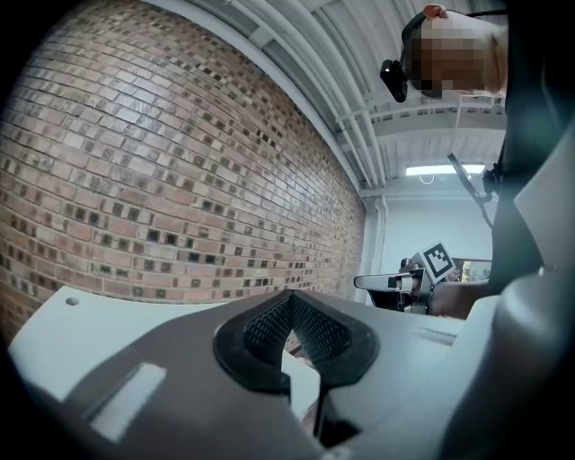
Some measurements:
### Out of the point at (349, 154) and the point at (175, 199), which one is the farther away?
a: the point at (175, 199)
b: the point at (349, 154)
b

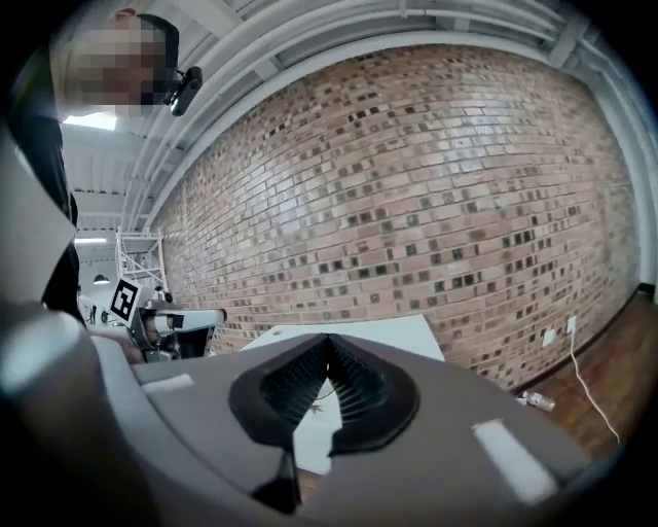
### Out of the point at (258, 211) and the point at (434, 176), which one is the farther away?
a: the point at (258, 211)
b: the point at (434, 176)
a

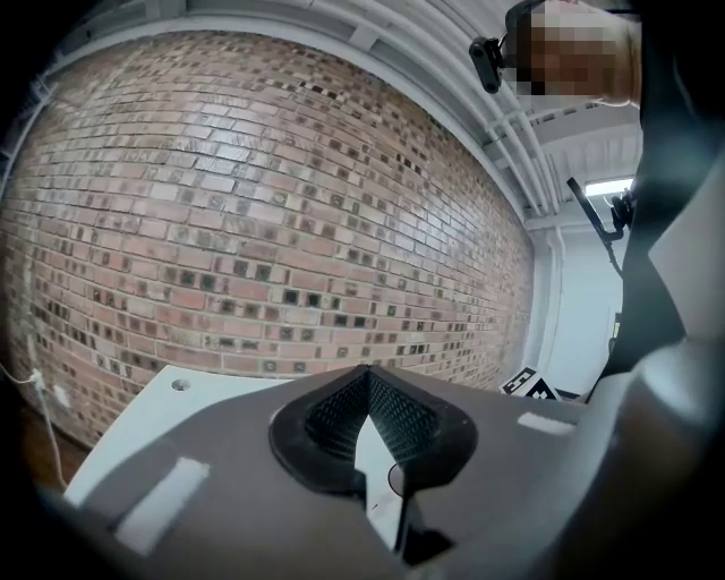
### Out of the point at (206, 326) and the point at (340, 182), which one is the farther away?
a: the point at (340, 182)
b: the point at (206, 326)
a

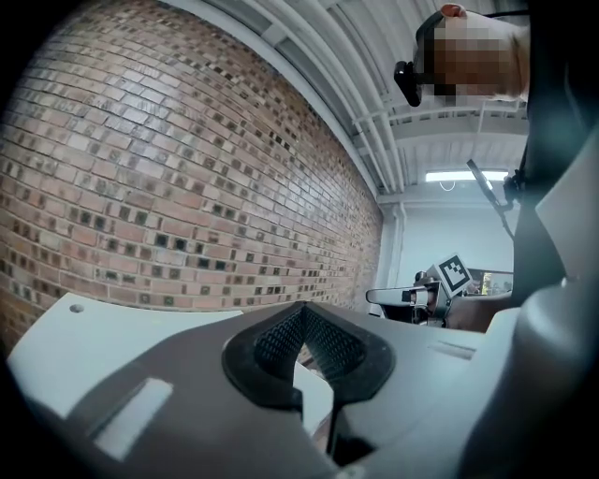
### Out of the point at (240, 253) and the point at (215, 187), which one is the farther away?
a: the point at (215, 187)
b: the point at (240, 253)
b

